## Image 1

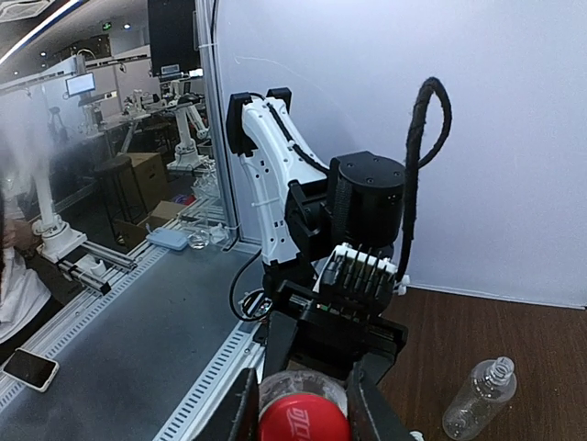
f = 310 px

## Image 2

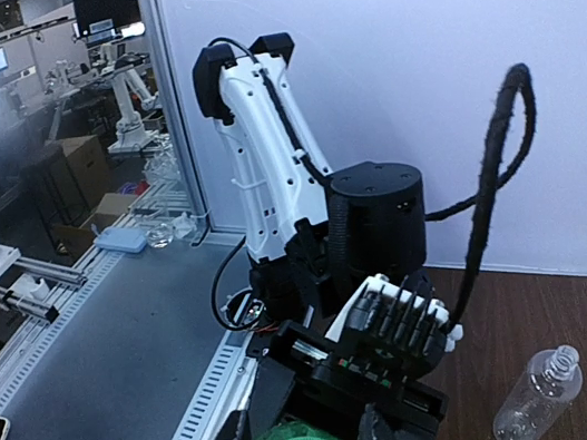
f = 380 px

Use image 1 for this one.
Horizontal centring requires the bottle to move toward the left.
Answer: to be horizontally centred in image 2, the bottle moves left.
